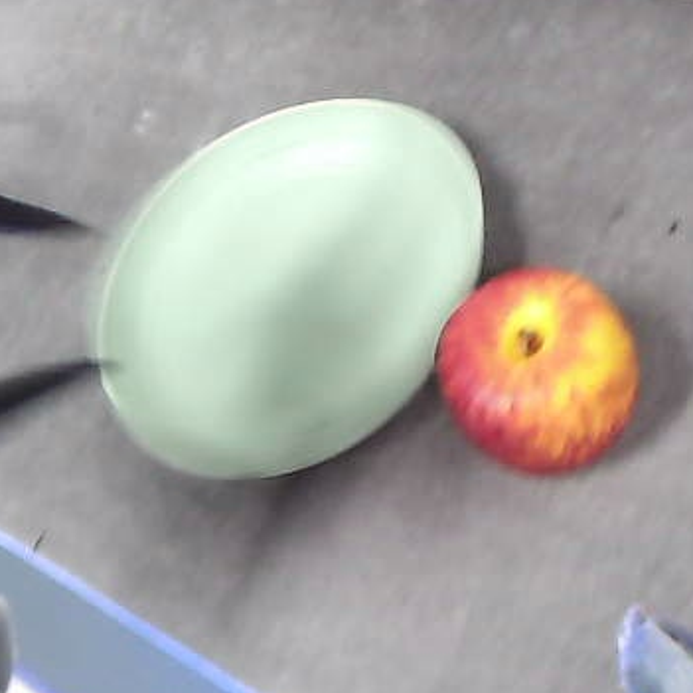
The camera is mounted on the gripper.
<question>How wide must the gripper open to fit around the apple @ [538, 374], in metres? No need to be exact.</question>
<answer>To grasp the apple @ [538, 374], the gripper must open about 0.07 m.</answer>
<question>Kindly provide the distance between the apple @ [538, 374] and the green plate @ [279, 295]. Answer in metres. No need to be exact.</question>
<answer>The estimated distance from the green plate @ [279, 295] to the apple @ [538, 374] is 0.18 m.</answer>
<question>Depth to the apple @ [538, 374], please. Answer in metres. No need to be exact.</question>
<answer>The camera sees the apple @ [538, 374] at a depth of 0.30 m.</answer>
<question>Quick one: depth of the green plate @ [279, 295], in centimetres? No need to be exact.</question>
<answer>The distance between the lens and the green plate @ [279, 295] is 45 cm.</answer>
